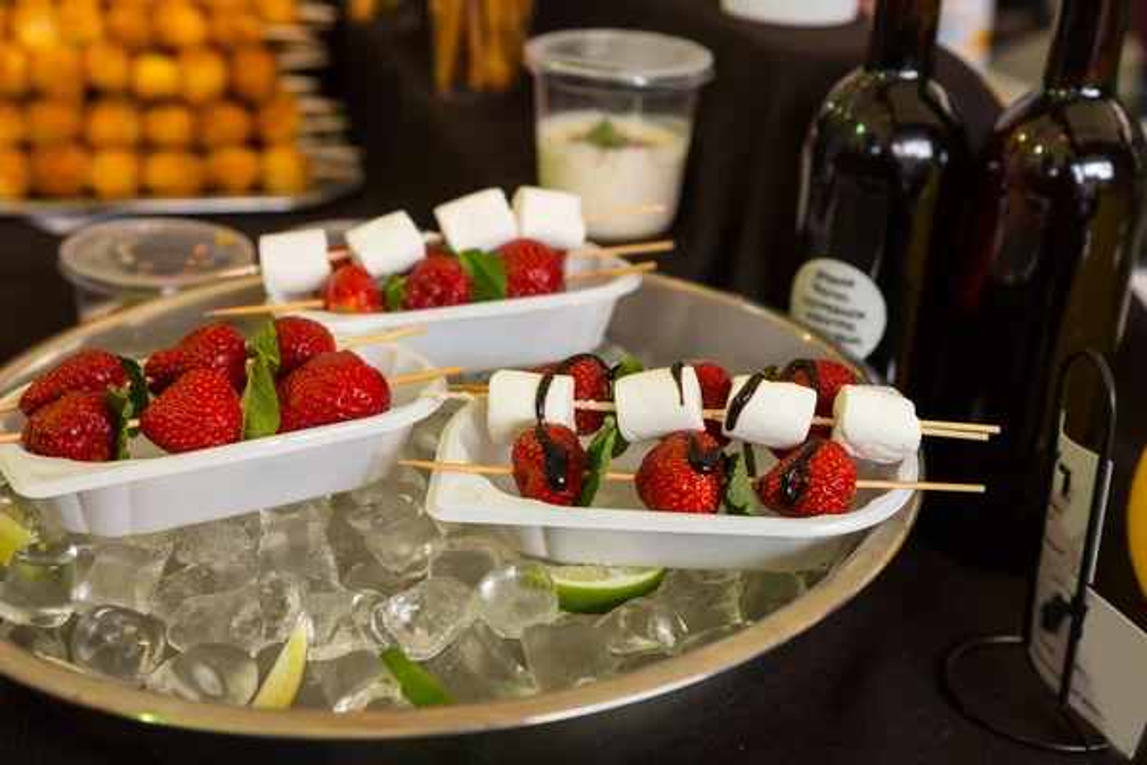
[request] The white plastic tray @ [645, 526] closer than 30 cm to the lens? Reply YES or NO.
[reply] NO
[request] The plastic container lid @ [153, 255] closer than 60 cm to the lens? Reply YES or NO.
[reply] NO
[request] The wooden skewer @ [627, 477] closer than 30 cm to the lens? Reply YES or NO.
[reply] NO
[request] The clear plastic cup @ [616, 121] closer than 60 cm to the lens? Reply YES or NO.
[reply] NO
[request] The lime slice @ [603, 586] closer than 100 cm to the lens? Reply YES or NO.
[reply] YES
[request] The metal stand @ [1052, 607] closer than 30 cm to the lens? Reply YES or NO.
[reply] NO
